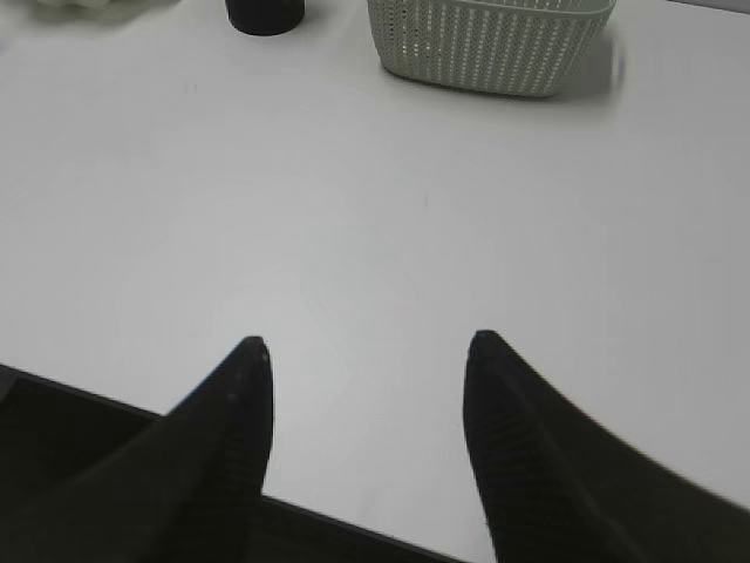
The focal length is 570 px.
gripper tip distance to the basket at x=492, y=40 - 40.8 cm.
